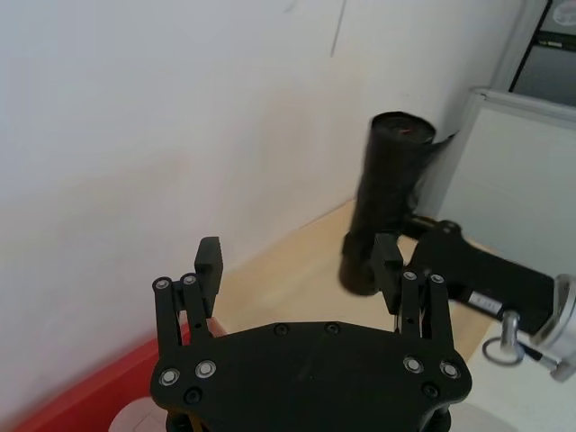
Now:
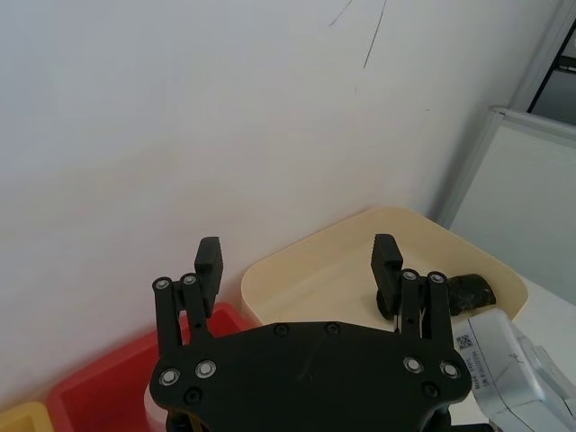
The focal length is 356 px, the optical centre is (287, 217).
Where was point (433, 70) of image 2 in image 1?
[409, 53]
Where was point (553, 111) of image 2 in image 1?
[535, 87]
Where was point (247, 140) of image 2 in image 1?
[208, 144]
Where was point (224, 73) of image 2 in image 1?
[172, 72]
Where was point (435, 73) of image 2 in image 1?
[411, 56]
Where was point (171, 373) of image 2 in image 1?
on the gripper
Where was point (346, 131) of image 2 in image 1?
[320, 125]
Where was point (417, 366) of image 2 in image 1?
on the gripper
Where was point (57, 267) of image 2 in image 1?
out of view
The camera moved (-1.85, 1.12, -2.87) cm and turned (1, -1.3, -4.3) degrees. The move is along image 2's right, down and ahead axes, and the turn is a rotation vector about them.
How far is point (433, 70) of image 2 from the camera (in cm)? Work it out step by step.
Match in image 1: (409, 53)
Lens distortion: small
Corrected for the turn = (409, 53) rotated by (-1, 1.3, 4.3) degrees = (429, 69)
Parallax in x = 429 - 433 = -4 px, too small to triangulate
Depth by eye ≈ 56.4 cm
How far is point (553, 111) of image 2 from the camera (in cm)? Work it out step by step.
Match in image 1: (535, 87)
Lens distortion: small
Corrected for the turn = (535, 87) rotated by (-1, 1.3, 4.3) degrees = (555, 111)
Parallax in x = 555 - 553 = 2 px, too small to triangulate
Depth by eye ≈ 99.0 cm
